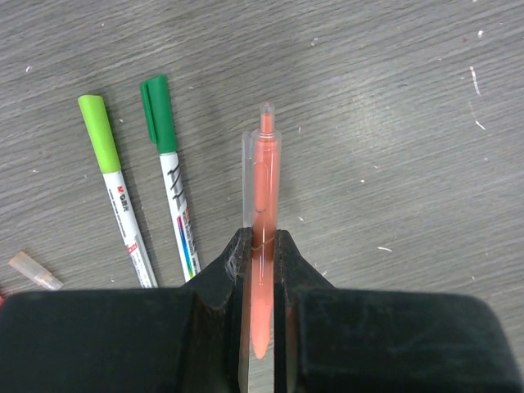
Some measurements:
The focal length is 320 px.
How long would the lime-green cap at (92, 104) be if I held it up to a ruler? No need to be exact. The longest visible dimension of the lime-green cap at (92, 104) is 0.04 meters.
